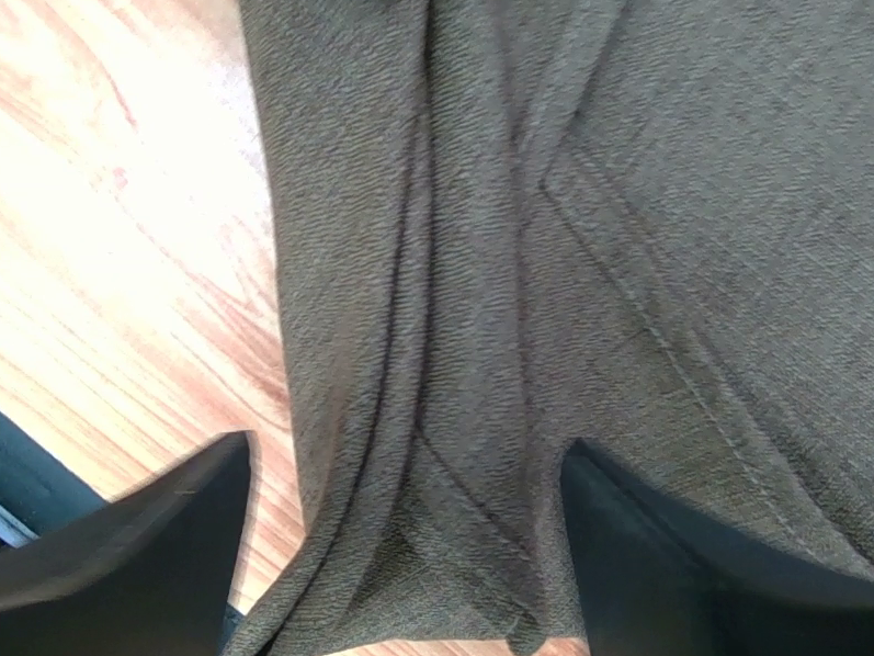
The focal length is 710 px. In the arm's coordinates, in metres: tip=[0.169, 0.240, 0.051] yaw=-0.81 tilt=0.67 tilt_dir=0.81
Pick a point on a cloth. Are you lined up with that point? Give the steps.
Cloth: at (693, 216)
Spot straight below the gripper: (402, 446)
Offset right in the picture ≈ 0.070 m
Offset up in the picture ≈ 0.048 m
Picture right, in the arm's axes = (cos(yaw), sin(yaw)) = (cos(-0.81), sin(-0.81)) = (0.689, -0.724)
Picture up, in the arm's axes = (-sin(yaw), cos(yaw)) = (0.724, 0.689)
Move = offset right × picture right + offset up × picture up = 0.070 × (0.689, -0.724) + 0.048 × (0.724, 0.689) = (0.083, -0.018) m
Target = tip + move = (0.169, 0.240) + (0.083, -0.018) = (0.252, 0.222) m
Length of the move = √(0.083² + (-0.018)²) = 0.085 m
Lined up (within 0.02 m)? 0.085 ≥ 0.02, so no
